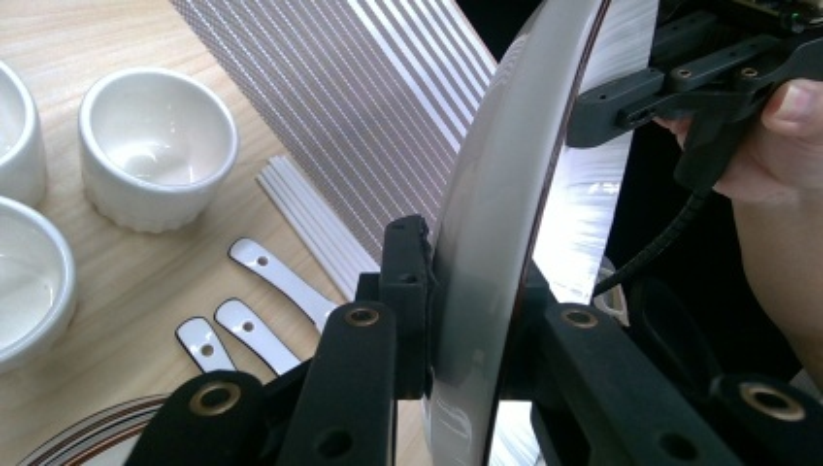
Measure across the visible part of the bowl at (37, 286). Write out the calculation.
True span ~ 5.1 cm
Opposite edges: (37, 212), (37, 354)
Span in pixels = 354 - 212 = 142 px
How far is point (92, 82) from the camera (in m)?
0.240
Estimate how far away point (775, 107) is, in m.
0.168
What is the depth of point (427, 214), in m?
0.361
